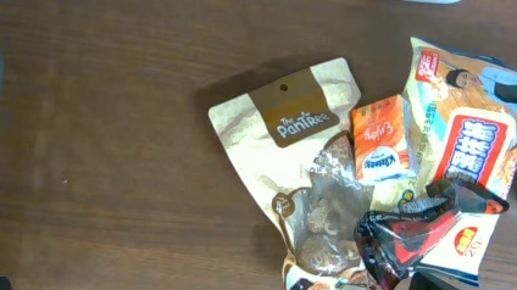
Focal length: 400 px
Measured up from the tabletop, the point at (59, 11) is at 0.000 meters.
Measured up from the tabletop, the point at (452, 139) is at 0.041 meters.
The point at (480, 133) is 0.058 meters above the tabletop.
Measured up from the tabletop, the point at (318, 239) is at 0.034 meters.
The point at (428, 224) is 0.062 meters above the tabletop.
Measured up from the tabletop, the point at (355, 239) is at 0.035 meters.
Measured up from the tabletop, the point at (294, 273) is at 0.034 meters.
